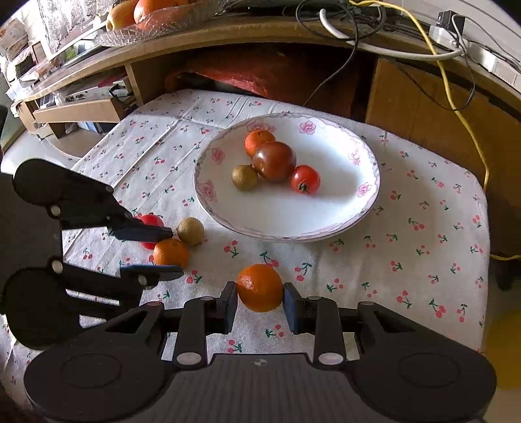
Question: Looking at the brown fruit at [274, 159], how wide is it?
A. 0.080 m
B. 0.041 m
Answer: B.

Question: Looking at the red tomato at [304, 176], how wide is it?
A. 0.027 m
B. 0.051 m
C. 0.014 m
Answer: A.

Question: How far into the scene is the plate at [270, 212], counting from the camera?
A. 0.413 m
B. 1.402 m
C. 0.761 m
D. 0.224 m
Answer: D.

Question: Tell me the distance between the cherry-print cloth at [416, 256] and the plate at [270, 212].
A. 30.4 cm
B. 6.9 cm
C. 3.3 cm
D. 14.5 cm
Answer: D.

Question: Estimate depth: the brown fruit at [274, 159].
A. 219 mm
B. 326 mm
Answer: A.

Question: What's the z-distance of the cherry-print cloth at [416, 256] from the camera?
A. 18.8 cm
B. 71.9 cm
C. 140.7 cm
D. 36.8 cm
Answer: A.

